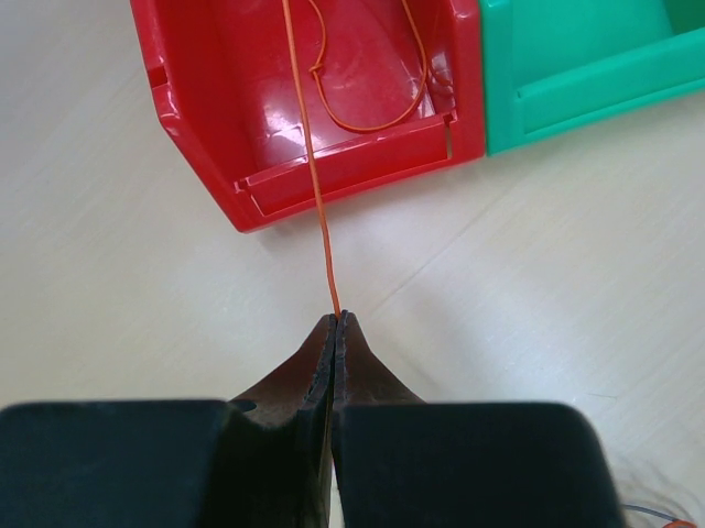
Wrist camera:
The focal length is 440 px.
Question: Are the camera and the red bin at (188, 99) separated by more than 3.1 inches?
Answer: yes

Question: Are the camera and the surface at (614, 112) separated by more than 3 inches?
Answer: yes

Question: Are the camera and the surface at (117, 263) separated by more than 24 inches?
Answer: no

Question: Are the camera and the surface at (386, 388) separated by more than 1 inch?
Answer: yes

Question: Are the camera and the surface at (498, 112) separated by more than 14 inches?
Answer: no

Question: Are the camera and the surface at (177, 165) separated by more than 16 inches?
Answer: no

